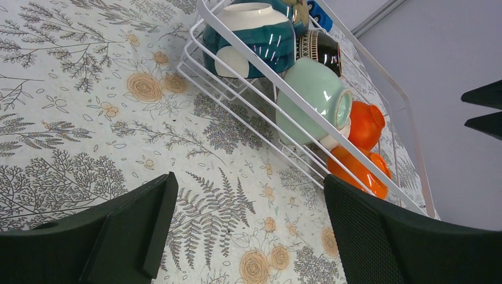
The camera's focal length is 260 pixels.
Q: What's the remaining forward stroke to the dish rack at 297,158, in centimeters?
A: Something like 16.5 centimeters.
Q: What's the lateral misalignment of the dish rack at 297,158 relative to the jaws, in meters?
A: That's 0.074 meters right.
